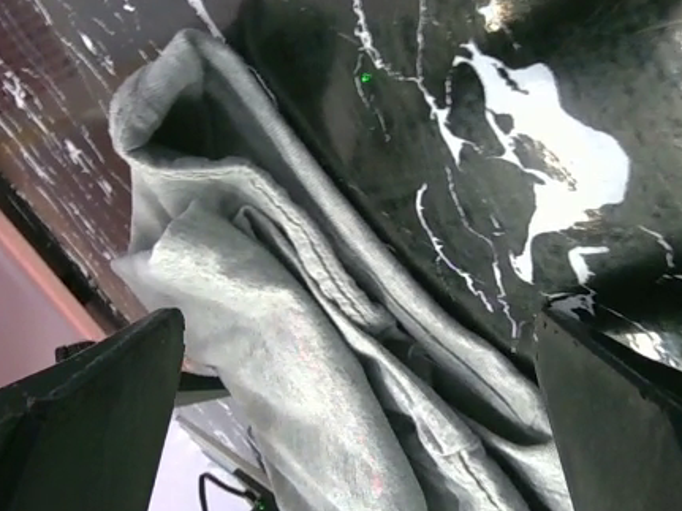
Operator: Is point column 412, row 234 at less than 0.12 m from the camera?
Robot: no
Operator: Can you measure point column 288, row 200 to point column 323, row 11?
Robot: 0.060 m
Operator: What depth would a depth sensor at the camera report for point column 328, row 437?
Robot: 0.223 m
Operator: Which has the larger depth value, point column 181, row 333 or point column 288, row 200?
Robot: point column 288, row 200
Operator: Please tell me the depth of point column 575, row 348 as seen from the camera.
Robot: 0.122 m
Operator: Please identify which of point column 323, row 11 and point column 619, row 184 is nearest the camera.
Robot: point column 619, row 184
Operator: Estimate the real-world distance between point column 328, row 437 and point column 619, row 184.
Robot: 0.149 m
